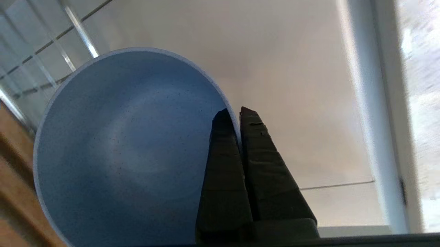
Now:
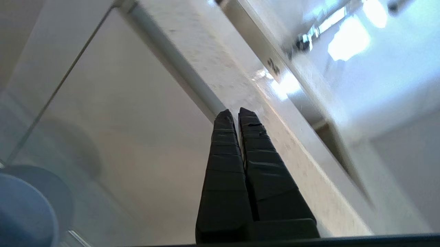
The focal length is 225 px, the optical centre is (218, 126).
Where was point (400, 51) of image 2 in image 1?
out of view
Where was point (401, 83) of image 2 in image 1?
out of view
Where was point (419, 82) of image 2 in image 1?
out of view
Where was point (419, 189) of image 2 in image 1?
out of view
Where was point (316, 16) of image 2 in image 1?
out of view
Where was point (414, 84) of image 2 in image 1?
out of view
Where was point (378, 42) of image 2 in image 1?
out of view
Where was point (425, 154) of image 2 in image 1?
out of view
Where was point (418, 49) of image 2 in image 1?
out of view
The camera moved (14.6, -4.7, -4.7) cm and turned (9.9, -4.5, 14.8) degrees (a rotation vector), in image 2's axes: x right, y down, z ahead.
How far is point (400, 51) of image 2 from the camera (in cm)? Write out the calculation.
Same point in image 1: out of view, so can't triangulate
Depth ≈ 66.2 cm
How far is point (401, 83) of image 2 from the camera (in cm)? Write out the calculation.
Same point in image 1: out of view, so can't triangulate
Depth ≈ 69.4 cm
